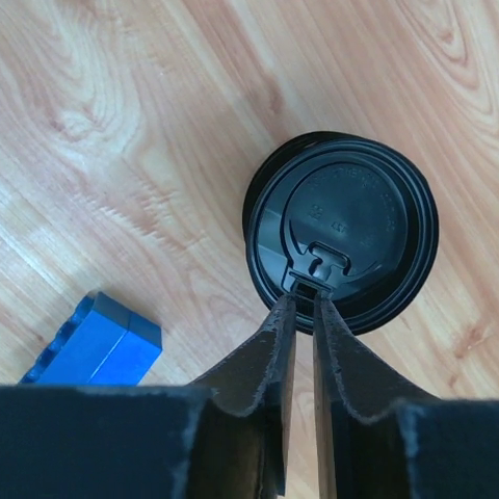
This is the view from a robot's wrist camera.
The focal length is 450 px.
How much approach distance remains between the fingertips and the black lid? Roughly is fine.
About 6cm.
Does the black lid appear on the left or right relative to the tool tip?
Right.
